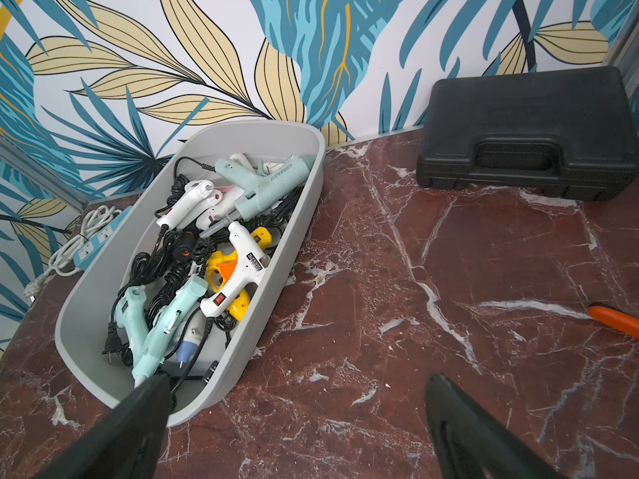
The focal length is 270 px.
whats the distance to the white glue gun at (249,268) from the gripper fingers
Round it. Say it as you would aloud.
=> Twelve inches
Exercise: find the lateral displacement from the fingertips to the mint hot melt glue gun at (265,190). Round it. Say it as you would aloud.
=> Left by two inches
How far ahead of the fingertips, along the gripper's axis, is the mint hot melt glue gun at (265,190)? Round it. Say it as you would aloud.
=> Fourteen inches
